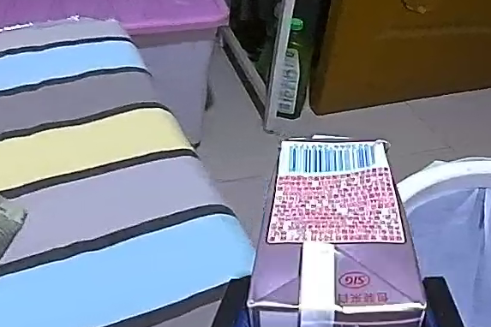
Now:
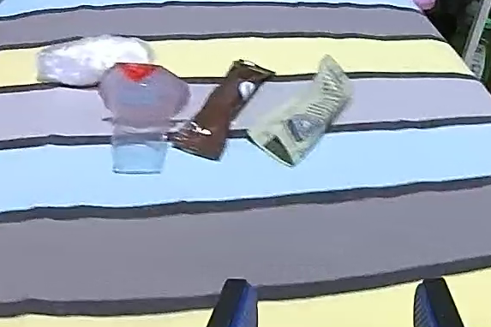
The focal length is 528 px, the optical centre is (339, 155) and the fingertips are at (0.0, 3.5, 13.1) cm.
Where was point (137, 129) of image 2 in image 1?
out of view
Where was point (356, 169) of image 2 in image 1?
[18, 323]
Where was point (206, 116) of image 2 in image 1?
out of view
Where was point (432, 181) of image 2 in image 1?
out of view
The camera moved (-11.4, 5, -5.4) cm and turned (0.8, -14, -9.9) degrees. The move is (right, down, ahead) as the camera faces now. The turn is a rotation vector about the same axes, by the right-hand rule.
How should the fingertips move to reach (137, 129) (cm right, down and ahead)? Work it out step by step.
Match in image 1: out of view, so can't triangulate
Depth ≈ 26.8 cm
Right of the camera ≈ -10.8 cm
Down from the camera ≈ -1.4 cm
Offset = (right, down, depth) - fingertips = (-10.8, -1.4, 26.8) - (0.0, 3.5, 13.1) = (-10.8, -4.9, 13.7) cm
Would the fingertips close on that exact spot? no
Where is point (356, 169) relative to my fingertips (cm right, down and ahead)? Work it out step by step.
Match in image 1: (18, 323)
Lens distortion: too large to triangulate
Depth ≈ 27.7 cm
Right of the camera = (x - centre x) · depth / focal length = (356 - 339) · 27.7 / 528 = 0.9 cm
Down from the camera = (y - centre y) · depth / focal length = (169 - 155) · 27.7 / 528 = 0.7 cm
Offset = (right, down, depth) - fingertips = (0.9, 0.7, 27.7) - (0.0, 3.5, 13.1) = (0.9, -2.8, 14.6) cm
Would the fingertips close on that exact spot? no
